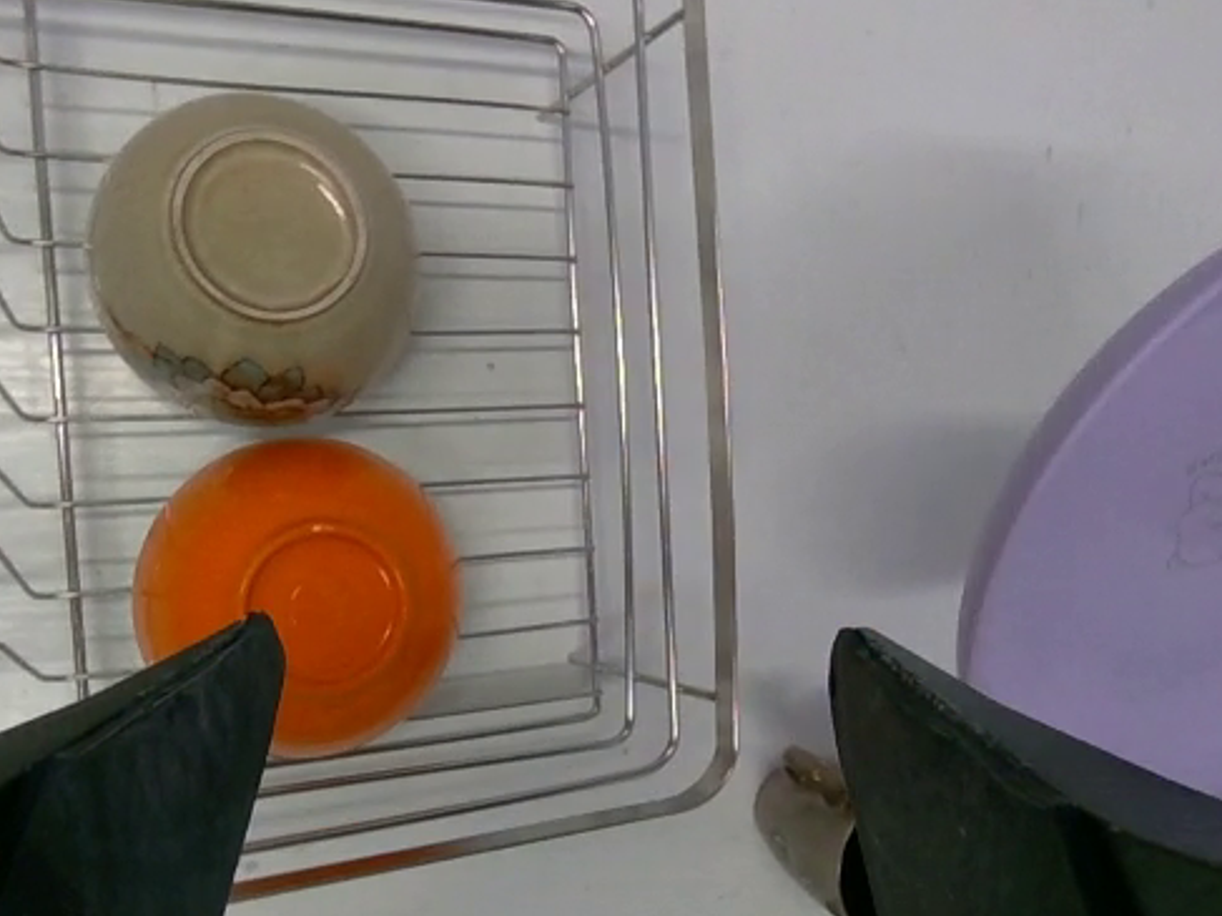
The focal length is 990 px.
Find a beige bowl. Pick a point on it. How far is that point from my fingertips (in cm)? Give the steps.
Where the fingertips would meet: pixel (552, 643), depth ~ 14.9 cm
Beige bowl: pixel (252, 242), depth ~ 29.6 cm
Ahead = object depth - fingertip depth = 29.6 - 14.9 = 14.7 cm
Right of the fingertips ~ -9.7 cm
Down from the fingertips ~ -10.4 cm
Total distance = sqrt(ahead**2 + right**2 + down**2) = sqrt(14.7**2 + (-9.7)**2 + (-10.4)**2) = 20.5 cm
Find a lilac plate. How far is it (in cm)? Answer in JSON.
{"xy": [1183, 588], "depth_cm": 27.8}
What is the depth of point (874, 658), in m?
0.129
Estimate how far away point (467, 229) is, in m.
0.411
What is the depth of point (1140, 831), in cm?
7.2
